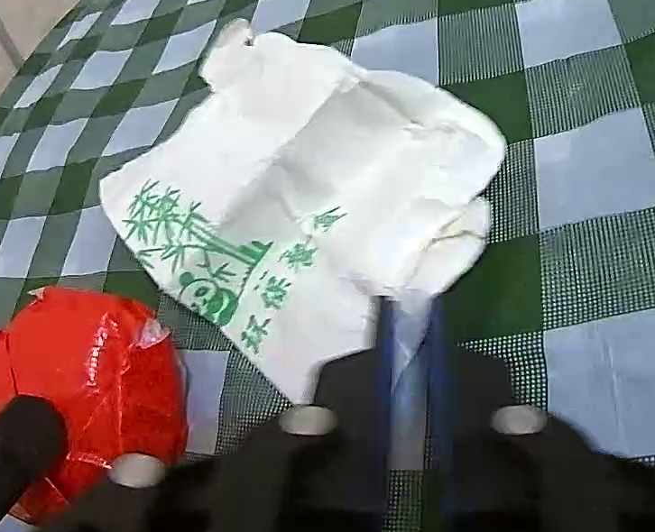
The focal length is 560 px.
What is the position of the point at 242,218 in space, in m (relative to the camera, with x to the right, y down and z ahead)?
(-0.024, -0.013, 0.151)

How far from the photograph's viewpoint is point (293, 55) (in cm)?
15.7

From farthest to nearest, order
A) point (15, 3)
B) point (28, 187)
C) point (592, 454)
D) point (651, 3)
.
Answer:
point (15, 3) → point (28, 187) → point (651, 3) → point (592, 454)

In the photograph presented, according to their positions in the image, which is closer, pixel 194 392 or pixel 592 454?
pixel 592 454

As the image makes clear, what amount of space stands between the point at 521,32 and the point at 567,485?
139 millimetres

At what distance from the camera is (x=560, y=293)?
0.371 ft

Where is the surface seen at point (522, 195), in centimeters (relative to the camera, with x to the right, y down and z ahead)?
(4.8, -1.7, 12.9)

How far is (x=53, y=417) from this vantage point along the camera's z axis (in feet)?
0.425

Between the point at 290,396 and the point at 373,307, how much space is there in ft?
0.102

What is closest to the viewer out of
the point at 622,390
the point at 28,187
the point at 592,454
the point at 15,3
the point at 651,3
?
the point at 592,454

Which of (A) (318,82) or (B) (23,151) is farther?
(B) (23,151)

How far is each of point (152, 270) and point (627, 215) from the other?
129 mm

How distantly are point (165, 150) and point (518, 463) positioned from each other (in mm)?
139

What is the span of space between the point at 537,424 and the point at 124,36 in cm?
30.7

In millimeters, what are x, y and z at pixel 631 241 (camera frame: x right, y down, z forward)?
(66, -4, 109)

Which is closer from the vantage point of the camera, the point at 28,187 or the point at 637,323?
the point at 637,323

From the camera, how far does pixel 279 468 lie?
0.249ft

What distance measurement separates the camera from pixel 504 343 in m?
0.116

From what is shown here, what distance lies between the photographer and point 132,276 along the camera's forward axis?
0.186 m

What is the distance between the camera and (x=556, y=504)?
63mm

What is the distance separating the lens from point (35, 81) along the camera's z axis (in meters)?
0.310

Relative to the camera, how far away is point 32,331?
14.9 cm
